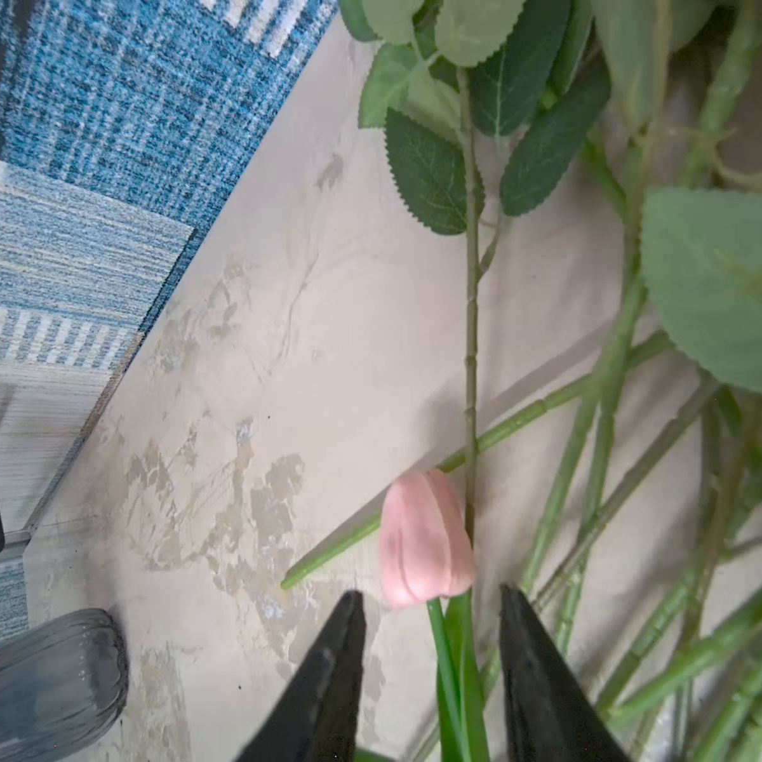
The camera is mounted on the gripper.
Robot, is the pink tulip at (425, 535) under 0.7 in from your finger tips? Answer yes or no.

No

